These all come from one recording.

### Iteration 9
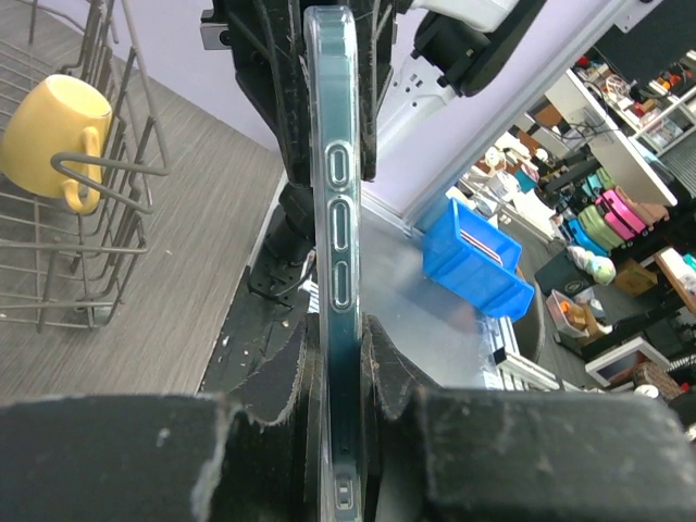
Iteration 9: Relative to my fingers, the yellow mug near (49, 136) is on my left.

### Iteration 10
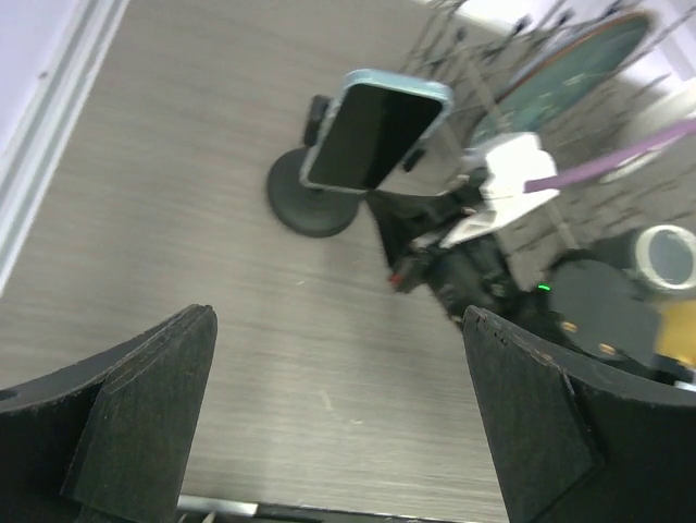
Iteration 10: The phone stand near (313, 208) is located 34.2 cm from the end effector's fingertips.
